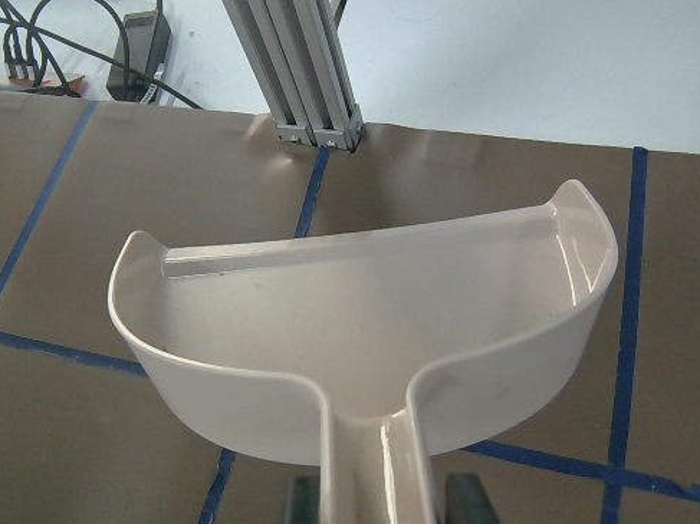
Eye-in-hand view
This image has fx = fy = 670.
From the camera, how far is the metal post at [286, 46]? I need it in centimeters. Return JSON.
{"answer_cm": 45.7}
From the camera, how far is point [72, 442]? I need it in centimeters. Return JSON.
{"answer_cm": 47.2}
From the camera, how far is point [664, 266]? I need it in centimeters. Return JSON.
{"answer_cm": 45.5}
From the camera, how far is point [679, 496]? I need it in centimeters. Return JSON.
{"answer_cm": 39.0}
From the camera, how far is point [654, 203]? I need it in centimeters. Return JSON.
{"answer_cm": 47.7}
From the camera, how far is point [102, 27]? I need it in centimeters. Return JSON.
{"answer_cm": 75.7}
